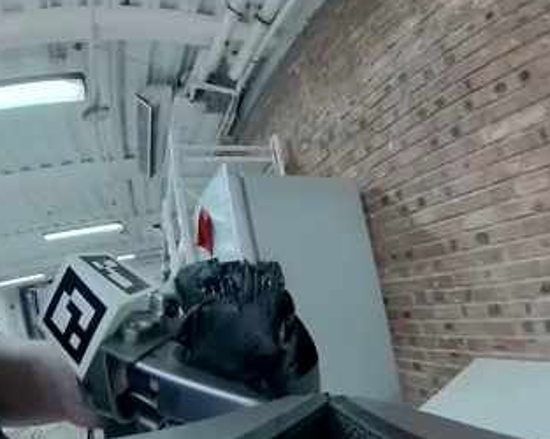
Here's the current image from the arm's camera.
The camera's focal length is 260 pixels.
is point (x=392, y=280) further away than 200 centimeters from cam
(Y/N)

N.

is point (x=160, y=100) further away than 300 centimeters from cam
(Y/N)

N.

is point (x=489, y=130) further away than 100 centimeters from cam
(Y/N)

N.

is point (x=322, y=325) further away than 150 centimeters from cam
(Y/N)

N.

